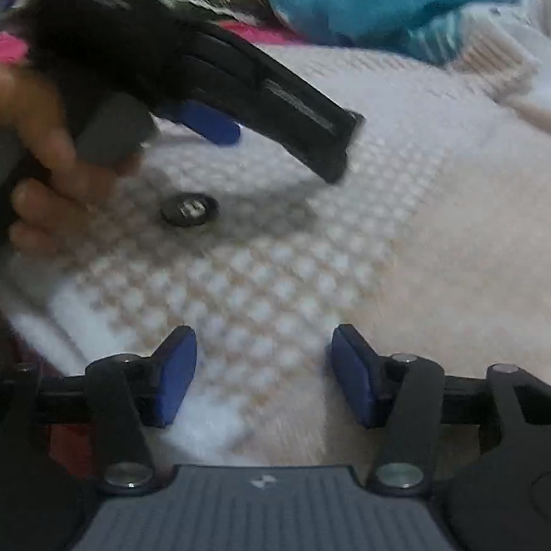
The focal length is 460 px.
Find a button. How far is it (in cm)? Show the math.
Pixel: (189, 208)
Edge pixels: (160, 210), (218, 210)
Size in the image = 218 - 160 = 58 px
True size ~ 2.5 cm
Depth = focal length * true size / size in the image = 460 * 2.5 / 58 = 19.8 cm
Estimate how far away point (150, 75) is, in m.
0.14
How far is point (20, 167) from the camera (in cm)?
14.9
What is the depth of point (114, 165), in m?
0.18
